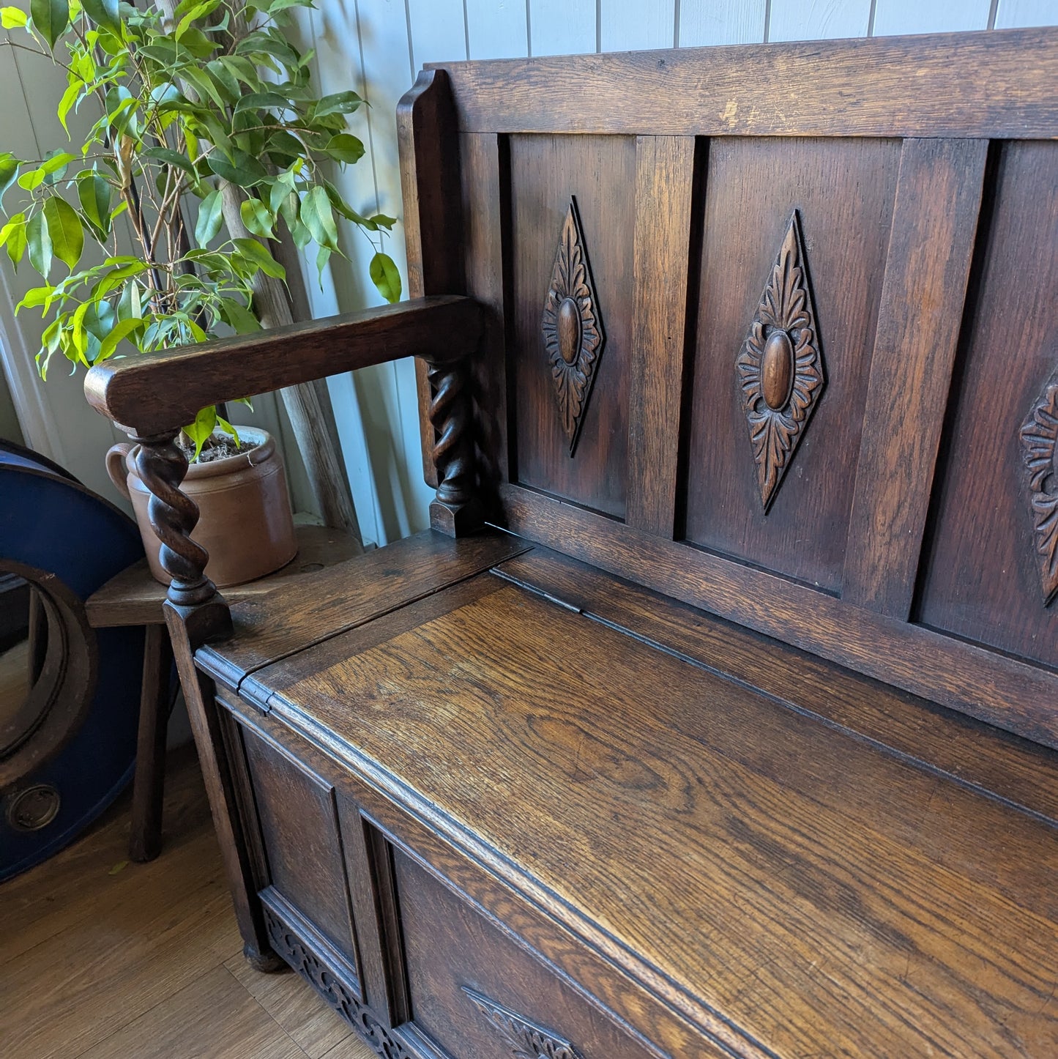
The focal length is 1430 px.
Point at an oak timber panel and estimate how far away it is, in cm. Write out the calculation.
Position in the image: (844, 337)
Edge pixels: (765, 567), (806, 141)
Apparent size = √((806 − 765)² + (567 − 141)²) = 428 px
Physical size ≈ 35.0 cm
Distance from the camera = focal length × physical size / apparent size = 1430 × 35.0 / 428 = 116.9 cm
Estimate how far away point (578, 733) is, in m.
1.12
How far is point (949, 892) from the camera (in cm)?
97.7
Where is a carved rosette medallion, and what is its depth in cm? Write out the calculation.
Position in the image: (780, 365)
Edge pixels: (766, 513), (796, 210)
Apparent size = √((796 − 766)² + (513 − 210)²) = 304 px
Physical size ≈ 25.0 cm
Distance from the camera = focal length × physical size / apparent size = 1430 × 25.0 / 304 = 117.6 cm
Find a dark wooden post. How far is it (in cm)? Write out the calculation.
Position in the image: (197, 688)
Edge pixels: (154, 434), (256, 968)
Apparent size = √((256 − 154)² + (968 − 434)²) = 544 px
Physical size ≈ 48.2 cm
Distance from the camera = focal length × physical size / apparent size = 1430 × 48.2 / 544 = 126.7 cm
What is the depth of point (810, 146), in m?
1.11
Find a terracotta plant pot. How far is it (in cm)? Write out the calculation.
Position in the image: (223, 510)
Edge pixels: (107, 472), (293, 531)
Apparent size = √((293 − 107)² + (531 − 472)²) = 195 px
Physical size ≈ 20.7 cm
Distance from the camera = focal length × physical size / apparent size = 1430 × 20.7 / 195 = 151.8 cm
